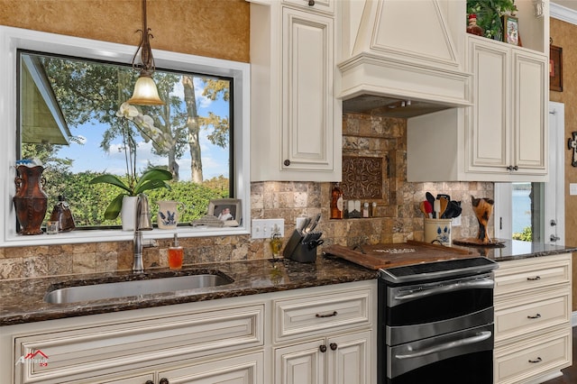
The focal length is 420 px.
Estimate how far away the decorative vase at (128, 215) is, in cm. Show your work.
Opposite edges: (130, 196), (127, 230)
True span ≈ 18.0 cm
Span in pixels = √((130 - 127)² + (230 - 196)²) = 34 px
Depth = focal length × true span / span in pixels = 420 × 18.0 / 34 = 222.4 cm
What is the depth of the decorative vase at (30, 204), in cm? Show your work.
Opposite edges: (30, 166), (30, 235)
True span ≈ 32.3 cm
Span in pixels = 235 - 166 = 69 px
Depth = focal length × true span / span in pixels = 420 × 32.3 / 69 = 196.6 cm
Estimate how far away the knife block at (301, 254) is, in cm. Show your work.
Opposite edges: (289, 257), (316, 257)
True span ≈ 15.2 cm
Span in pixels = 316 - 289 = 27 px
Depth = focal length × true span / span in pixels = 420 × 15.2 / 27 = 236.4 cm
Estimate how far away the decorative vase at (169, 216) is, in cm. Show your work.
Opposite edges: (168, 200), (168, 229)
True span ≈ 15.8 cm
Span in pixels = 229 - 200 = 29 px
Depth = focal length × true span / span in pixels = 420 × 15.8 / 29 = 228.8 cm
